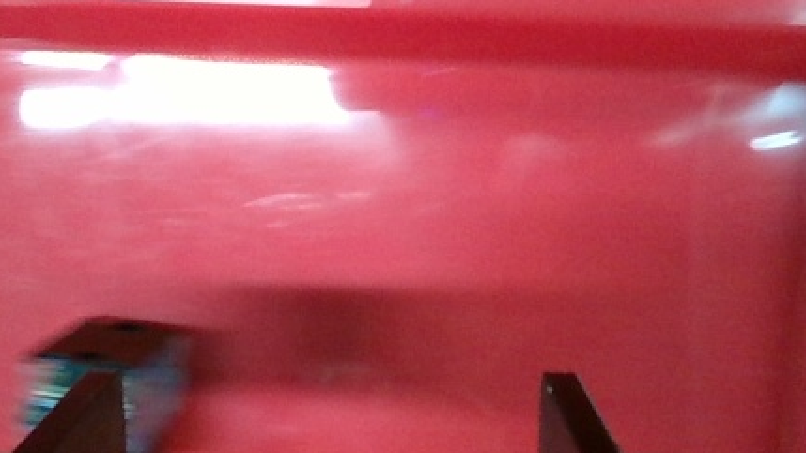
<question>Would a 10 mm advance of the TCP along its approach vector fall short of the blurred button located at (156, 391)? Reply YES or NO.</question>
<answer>YES</answer>
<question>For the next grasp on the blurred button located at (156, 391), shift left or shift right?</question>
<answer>Should be left.</answer>
